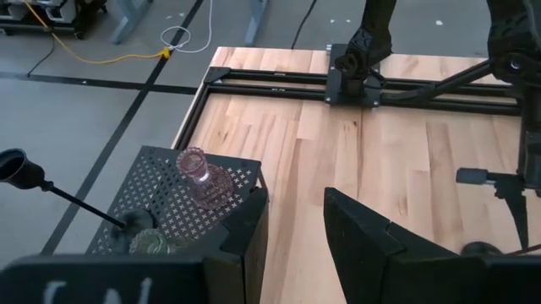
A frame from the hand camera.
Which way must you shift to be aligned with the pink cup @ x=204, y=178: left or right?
left
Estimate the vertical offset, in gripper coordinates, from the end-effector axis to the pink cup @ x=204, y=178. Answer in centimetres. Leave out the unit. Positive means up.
-9.9
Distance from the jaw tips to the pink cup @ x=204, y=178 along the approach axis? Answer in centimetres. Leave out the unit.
23.6
